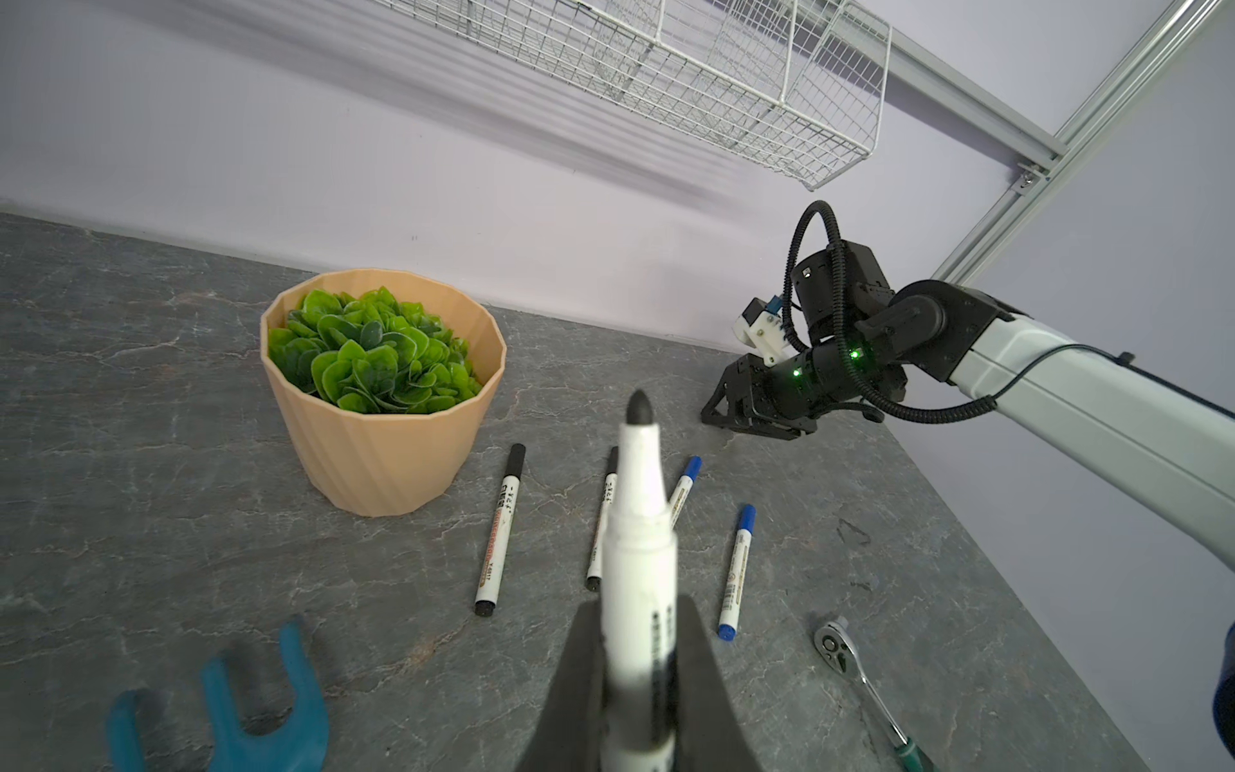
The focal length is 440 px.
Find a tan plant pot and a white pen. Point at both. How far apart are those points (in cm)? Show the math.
Tan plant pot: at (383, 464), depth ≈ 25.9 cm
White pen: at (640, 542), depth ≈ 6.5 cm
Offset across the image ≈ 14.9 cm
Depth offset = 25.9 − 6.5 = 19.4 cm
Total distance = √(offset across the image² + depth offset²) = √(14.9² + 19.4²) = 24.5 cm
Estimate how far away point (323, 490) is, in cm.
29.2
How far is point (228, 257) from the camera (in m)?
0.427
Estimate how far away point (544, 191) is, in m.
0.501
